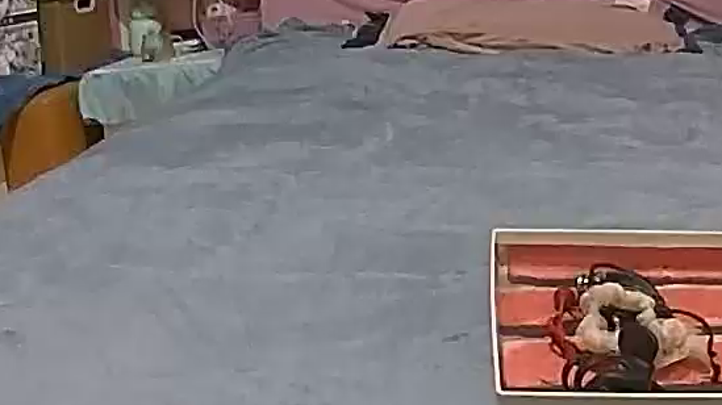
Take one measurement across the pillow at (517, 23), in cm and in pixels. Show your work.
Actual span: about 67.1 cm
Endpoints: (387, 21), (675, 26)
Span in pixels = sqrt((675 - 387)^2 + (26 - 21)^2) = 288 px
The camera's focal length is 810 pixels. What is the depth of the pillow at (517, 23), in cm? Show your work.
Distance from the camera = focal length * actual span / span in pixels = 810 * 67.1 / 288 = 188.7 cm
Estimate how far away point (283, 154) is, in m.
0.95
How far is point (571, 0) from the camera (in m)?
1.90
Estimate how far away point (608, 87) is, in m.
1.29
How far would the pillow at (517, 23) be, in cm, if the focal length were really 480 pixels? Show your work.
Distance from the camera = focal length * actual span / span in pixels = 480 * 67.1 / 288 = 111.8 cm
